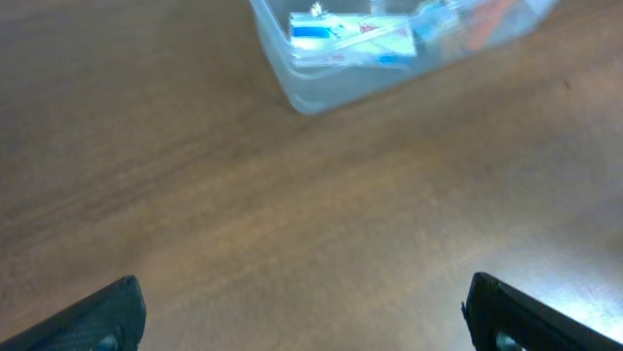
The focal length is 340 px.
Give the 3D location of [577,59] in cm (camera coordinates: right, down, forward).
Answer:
(29.3, -12.8, 36.8)

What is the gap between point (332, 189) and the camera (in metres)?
0.309

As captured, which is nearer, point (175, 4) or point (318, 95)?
point (318, 95)

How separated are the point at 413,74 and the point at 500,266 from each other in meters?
0.202

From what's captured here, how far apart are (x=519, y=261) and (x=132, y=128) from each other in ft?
1.241

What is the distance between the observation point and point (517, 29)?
0.357 metres

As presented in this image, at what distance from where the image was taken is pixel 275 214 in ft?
0.981

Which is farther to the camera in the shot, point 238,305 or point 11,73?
point 11,73

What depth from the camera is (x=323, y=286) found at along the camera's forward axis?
0.278 metres

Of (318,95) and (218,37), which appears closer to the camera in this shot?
(318,95)

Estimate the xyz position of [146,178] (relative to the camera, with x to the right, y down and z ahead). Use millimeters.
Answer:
(-153, 2, 309)

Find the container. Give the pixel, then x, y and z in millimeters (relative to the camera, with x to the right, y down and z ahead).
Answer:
(299,91), at (-11, -74, 296)

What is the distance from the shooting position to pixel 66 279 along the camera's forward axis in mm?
275

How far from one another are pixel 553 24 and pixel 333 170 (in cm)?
31.8

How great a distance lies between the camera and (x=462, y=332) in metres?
0.267

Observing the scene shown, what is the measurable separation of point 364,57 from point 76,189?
0.284 m

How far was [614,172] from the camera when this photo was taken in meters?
0.320

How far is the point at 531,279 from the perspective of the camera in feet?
0.927
